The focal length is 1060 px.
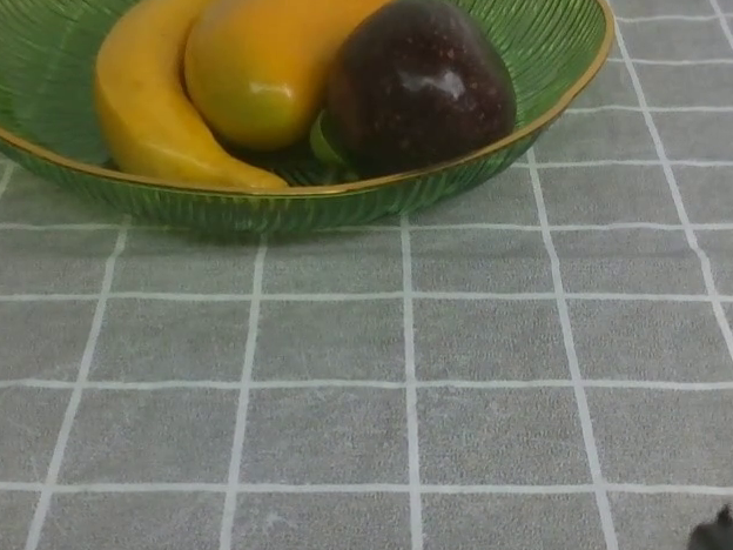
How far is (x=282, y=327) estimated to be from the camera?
329 mm

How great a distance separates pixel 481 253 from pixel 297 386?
0.086 m

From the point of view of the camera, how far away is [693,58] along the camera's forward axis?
18.18 inches

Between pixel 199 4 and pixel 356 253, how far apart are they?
5.09 inches

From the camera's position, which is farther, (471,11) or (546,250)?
(471,11)

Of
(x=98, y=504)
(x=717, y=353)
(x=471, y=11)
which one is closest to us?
(x=98, y=504)

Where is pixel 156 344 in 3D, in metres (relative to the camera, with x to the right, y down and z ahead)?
(-0.064, 0.021, 0.323)

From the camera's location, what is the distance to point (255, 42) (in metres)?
0.364

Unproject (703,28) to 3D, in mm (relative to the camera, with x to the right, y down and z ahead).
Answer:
(148, -108, 484)

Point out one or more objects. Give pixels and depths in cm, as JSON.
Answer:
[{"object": "plate", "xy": [45, 32], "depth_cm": 44.1}]

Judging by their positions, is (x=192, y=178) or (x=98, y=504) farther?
(x=192, y=178)

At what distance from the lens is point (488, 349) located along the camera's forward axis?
1.052ft

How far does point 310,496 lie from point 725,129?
0.773ft

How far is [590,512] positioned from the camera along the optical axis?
0.272 meters

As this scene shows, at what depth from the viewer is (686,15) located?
49.5cm

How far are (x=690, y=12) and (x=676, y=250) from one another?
18.3cm

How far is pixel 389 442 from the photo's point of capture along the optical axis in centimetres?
29.1

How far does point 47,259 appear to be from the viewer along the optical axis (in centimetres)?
35.6
